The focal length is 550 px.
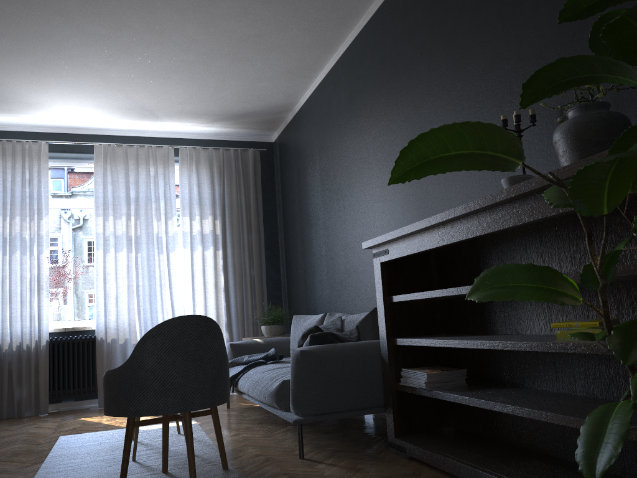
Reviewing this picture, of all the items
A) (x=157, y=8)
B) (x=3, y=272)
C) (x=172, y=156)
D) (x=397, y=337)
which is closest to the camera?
(x=397, y=337)

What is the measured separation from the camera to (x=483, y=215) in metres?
2.20

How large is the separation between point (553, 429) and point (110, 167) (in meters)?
5.12

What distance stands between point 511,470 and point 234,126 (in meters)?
5.02

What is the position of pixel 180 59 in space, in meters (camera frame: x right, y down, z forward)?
(-1.17, -1.59, 4.66)

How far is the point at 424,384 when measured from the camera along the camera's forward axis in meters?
2.68

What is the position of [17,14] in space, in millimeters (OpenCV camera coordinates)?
(-2102, -1633, 3854)

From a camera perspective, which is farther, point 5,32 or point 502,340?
point 5,32

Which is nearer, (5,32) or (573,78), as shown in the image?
(573,78)

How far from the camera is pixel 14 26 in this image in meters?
4.00

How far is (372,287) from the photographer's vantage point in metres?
4.20

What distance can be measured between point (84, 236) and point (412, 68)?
4.25 meters

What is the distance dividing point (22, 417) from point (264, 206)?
3.35 m

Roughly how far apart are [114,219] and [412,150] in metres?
5.32

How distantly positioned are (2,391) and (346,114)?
4194 mm

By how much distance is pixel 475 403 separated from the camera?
7.63 feet

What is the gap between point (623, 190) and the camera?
36.3 inches

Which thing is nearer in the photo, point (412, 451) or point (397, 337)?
point (412, 451)

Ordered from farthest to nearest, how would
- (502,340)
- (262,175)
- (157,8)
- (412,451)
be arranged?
(262,175), (157,8), (412,451), (502,340)

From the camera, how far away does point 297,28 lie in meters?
4.31

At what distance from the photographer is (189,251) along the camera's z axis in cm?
611

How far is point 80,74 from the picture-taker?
190 inches

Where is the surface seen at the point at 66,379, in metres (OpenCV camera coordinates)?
(-2.54, 1.33, 5.55)
